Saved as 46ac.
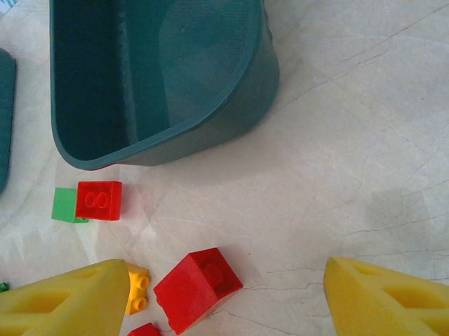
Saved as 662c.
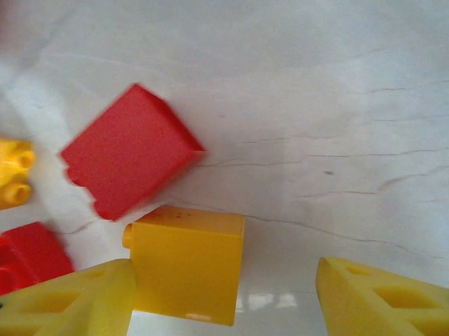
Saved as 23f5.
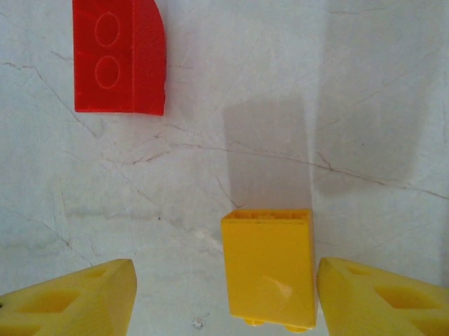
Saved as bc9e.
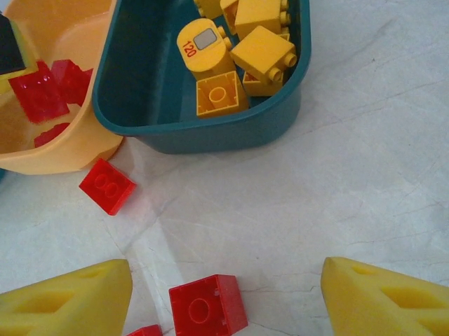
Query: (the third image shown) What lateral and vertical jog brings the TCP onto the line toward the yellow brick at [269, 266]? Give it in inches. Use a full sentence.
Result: In the plane at right angles to the fingers, the tool must move to align with the yellow brick at [269, 266] by 0.6 inches to the right and 0.0 inches up.
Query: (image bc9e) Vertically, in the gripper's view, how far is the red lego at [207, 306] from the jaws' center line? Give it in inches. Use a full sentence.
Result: The vertical component of the red lego at [207, 306]'s offset from the gripper axis, in the wrist image, is 2.7 inches down.
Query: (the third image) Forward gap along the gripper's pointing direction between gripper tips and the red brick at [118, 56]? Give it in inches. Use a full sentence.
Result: The forward offset of the red brick at [118, 56] from the gripper's fingertips along the approach axis is 1.8 inches.
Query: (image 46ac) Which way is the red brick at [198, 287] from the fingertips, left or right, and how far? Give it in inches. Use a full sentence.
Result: The left/right gap between the gripper fingers and the red brick at [198, 287] measures 0.6 inches to the left.
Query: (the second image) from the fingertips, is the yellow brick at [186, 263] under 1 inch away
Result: Yes.
